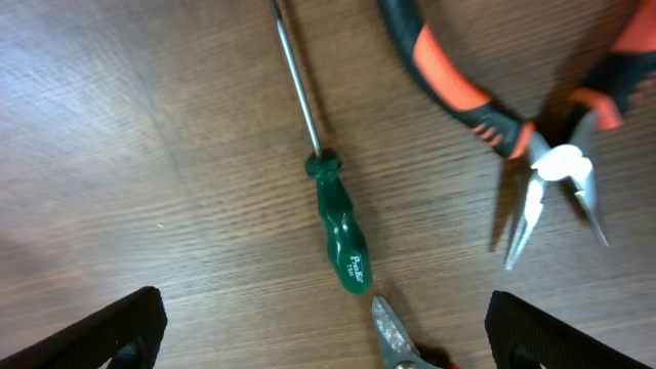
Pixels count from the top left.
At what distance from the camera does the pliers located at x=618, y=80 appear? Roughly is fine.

Approx. 12 cm.

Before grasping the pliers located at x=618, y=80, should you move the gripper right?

Yes.

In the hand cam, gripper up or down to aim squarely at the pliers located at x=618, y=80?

Up.

